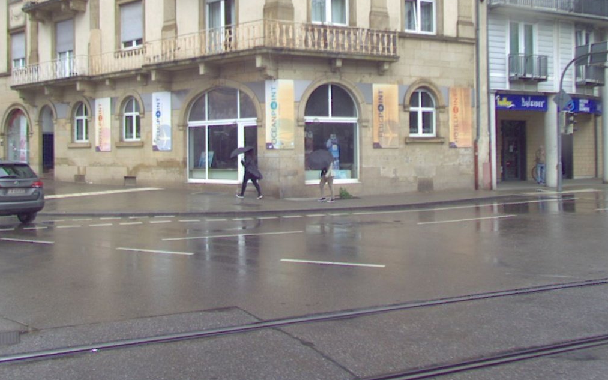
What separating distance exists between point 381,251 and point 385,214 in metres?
1.26

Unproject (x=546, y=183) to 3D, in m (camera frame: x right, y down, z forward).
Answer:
(11.03, -0.31, 28.41)

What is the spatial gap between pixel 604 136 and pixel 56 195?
24.4 meters

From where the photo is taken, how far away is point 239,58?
1910 cm

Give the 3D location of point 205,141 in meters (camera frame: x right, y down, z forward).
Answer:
(-4.04, -1.91, 24.18)

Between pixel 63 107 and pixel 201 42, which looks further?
pixel 63 107

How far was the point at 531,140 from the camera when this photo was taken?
1214 inches

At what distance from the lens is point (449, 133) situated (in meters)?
22.7

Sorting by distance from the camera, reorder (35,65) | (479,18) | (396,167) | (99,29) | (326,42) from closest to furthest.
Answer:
(326,42) → (396,167) → (479,18) → (99,29) → (35,65)

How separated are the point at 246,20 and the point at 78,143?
11207 mm

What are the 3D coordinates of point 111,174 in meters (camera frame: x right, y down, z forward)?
(-8.12, -0.63, 24.73)

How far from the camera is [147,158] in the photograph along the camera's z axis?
2326 cm

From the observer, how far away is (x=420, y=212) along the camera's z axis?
22.2 m

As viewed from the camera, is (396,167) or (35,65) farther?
(35,65)

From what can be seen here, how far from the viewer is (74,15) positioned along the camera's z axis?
85.5 feet

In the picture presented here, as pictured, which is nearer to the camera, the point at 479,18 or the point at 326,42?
the point at 326,42

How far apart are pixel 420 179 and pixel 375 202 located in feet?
9.36

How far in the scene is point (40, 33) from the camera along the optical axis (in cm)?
2779

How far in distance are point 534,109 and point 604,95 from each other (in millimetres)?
4738

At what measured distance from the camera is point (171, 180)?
22505mm

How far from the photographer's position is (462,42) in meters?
22.8

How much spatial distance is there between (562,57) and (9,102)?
86.8ft

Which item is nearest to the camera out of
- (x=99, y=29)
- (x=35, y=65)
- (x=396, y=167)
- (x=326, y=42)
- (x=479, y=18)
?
(x=326, y=42)
